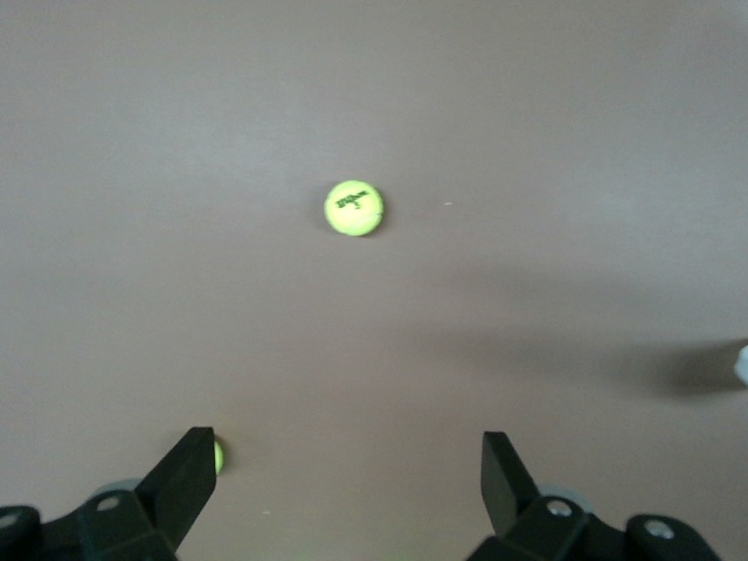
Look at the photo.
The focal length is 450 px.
1. Would moving the gripper 20 cm in its pointing direction leave it still before the tennis ball at (354, 205)?
yes
2. In the wrist cam view, is the tennis ball at (354, 205) up or down from where the gripper points, and by how much? (in centimeters)
up: 12.5 cm
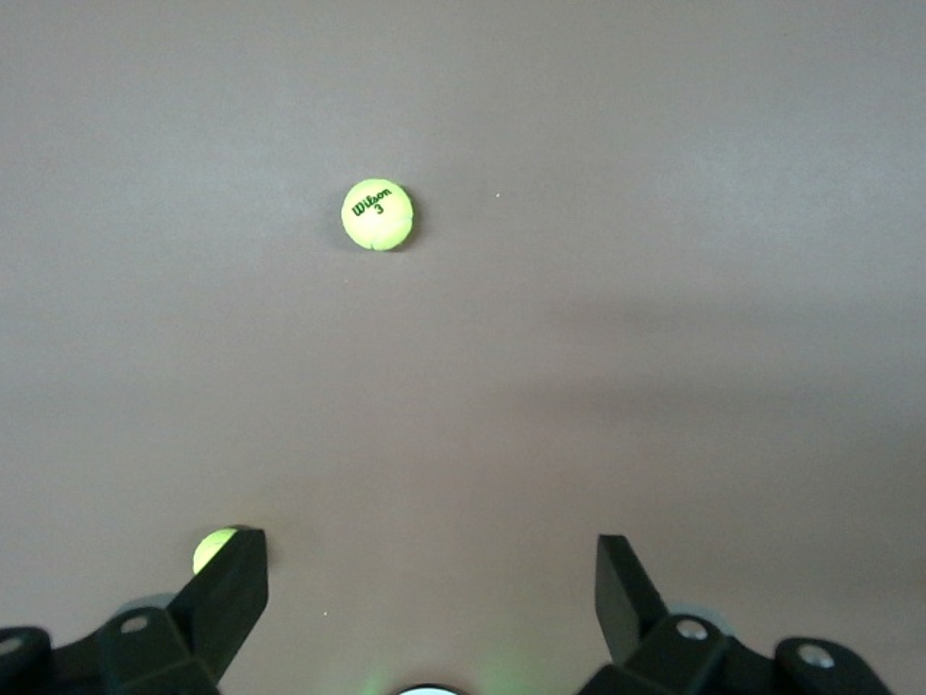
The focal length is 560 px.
3. Would moving the gripper 60 cm in its pointing direction leave it still before the tennis ball at (378, 210)?
no
4. In the wrist cam view, is the tennis ball at (378, 210) up or down from where the gripper points, and by how much? (in centimeters)
up: 16.4 cm
